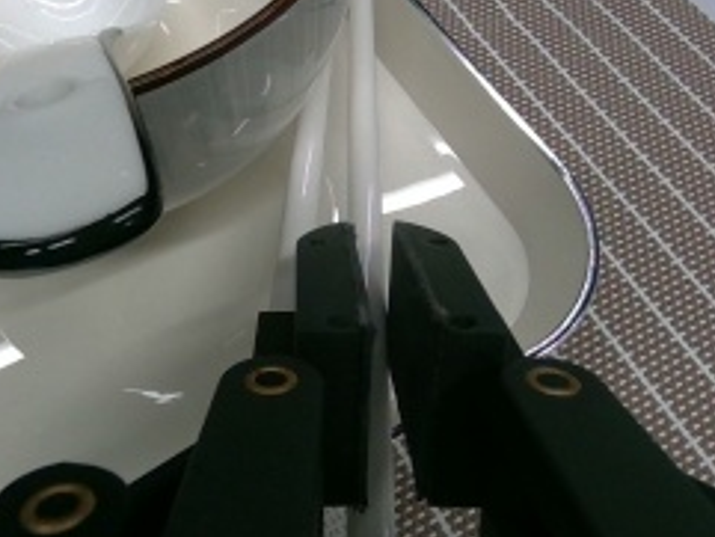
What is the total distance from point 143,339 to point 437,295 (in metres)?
0.073

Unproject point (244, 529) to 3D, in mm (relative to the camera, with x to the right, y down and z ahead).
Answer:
(-9, 21, 51)

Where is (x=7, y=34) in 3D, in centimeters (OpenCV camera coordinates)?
(-8.0, -5.4, 13.9)

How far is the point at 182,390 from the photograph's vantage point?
127 mm

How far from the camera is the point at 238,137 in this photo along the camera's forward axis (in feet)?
0.336

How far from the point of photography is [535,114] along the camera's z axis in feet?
0.549

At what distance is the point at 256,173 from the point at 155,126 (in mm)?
66

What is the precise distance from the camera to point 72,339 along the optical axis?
0.426 ft

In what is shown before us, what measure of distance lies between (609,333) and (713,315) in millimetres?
24

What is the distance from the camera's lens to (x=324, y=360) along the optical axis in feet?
0.250

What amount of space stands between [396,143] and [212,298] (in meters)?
0.059

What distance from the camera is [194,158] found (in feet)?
0.318

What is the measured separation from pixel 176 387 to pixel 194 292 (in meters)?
0.021

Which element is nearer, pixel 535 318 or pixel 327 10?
pixel 327 10

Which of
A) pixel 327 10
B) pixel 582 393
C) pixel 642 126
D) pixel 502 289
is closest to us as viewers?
pixel 582 393

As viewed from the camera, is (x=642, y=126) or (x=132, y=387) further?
(x=642, y=126)

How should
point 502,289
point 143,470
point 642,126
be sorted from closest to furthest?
point 143,470 → point 502,289 → point 642,126

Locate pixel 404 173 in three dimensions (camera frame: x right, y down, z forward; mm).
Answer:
(11, -23, 154)

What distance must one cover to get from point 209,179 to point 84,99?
4.5 cm

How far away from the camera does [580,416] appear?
66 millimetres

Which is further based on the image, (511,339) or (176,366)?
(176,366)

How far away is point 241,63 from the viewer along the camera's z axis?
0.284 ft

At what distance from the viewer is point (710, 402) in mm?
136
